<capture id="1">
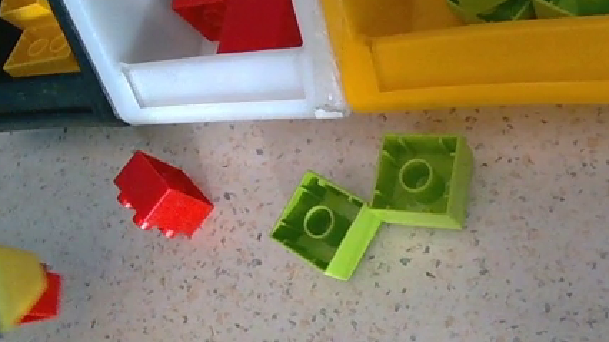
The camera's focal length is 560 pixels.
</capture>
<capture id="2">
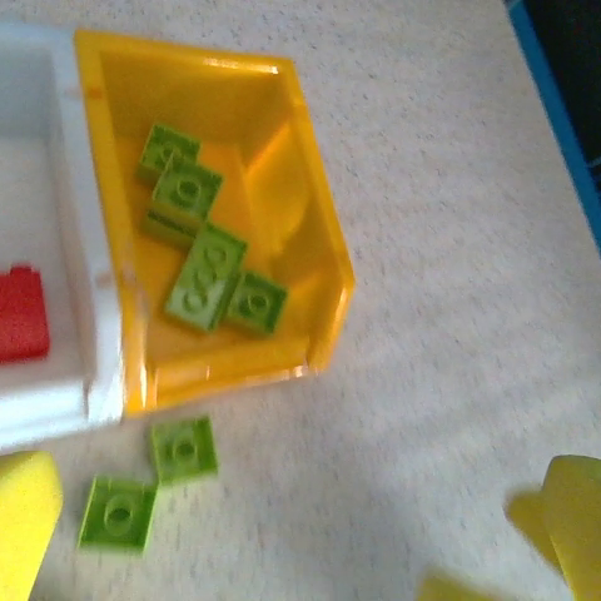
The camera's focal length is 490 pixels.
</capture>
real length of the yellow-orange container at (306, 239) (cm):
18
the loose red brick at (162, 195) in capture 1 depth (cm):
24
